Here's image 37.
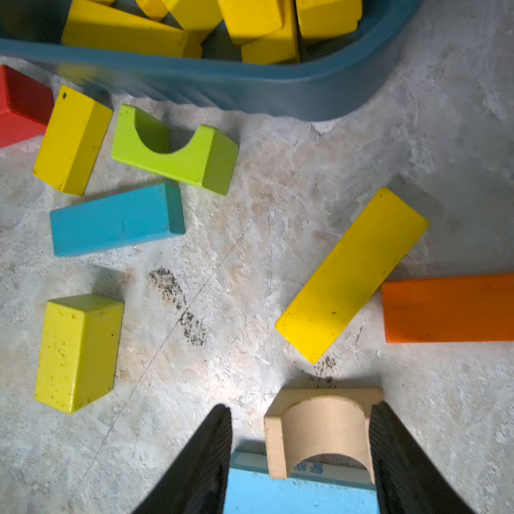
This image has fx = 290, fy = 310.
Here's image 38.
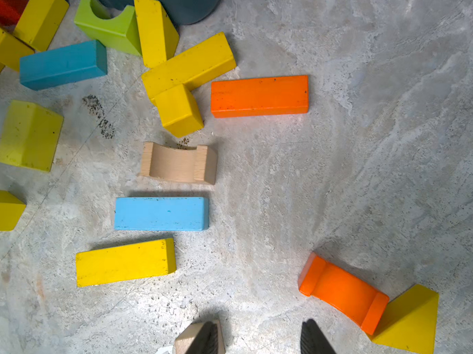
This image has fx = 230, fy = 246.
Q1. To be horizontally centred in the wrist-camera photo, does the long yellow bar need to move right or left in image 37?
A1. left

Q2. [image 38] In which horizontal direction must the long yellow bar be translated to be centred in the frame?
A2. right

